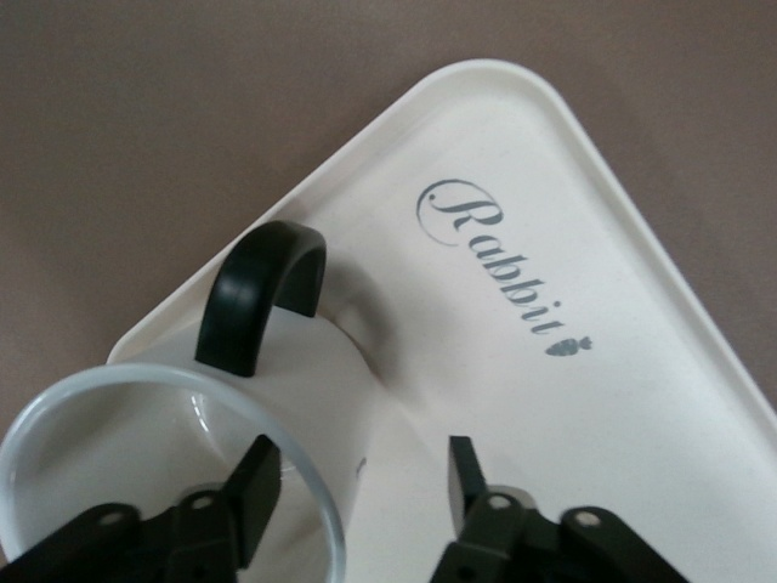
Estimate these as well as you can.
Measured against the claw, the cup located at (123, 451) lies left.
